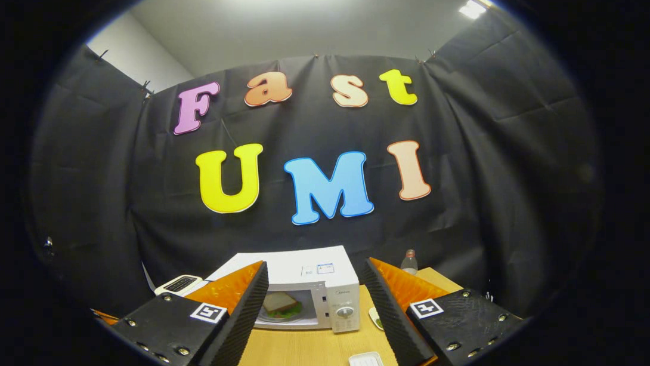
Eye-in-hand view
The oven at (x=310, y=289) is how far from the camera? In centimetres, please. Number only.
39.6
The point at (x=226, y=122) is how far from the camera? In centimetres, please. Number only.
73.1
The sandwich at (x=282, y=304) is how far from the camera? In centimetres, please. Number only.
48.2
